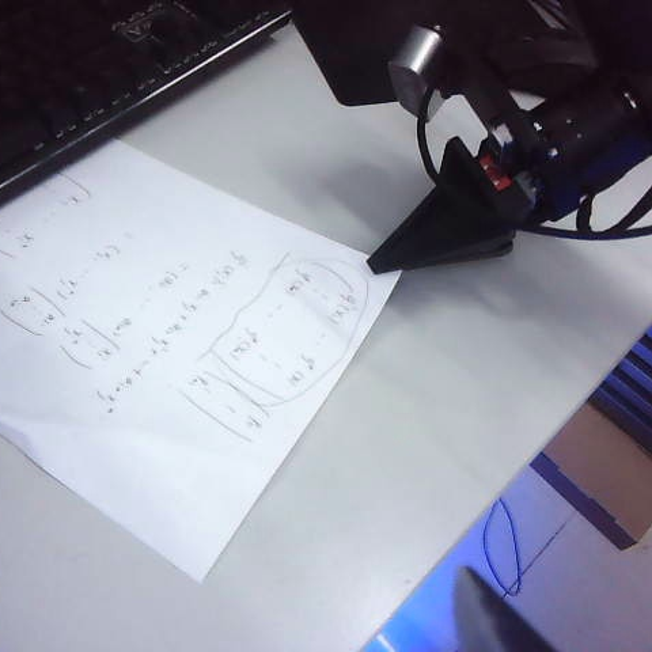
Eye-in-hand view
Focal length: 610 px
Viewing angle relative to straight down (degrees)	36
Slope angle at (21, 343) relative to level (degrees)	0
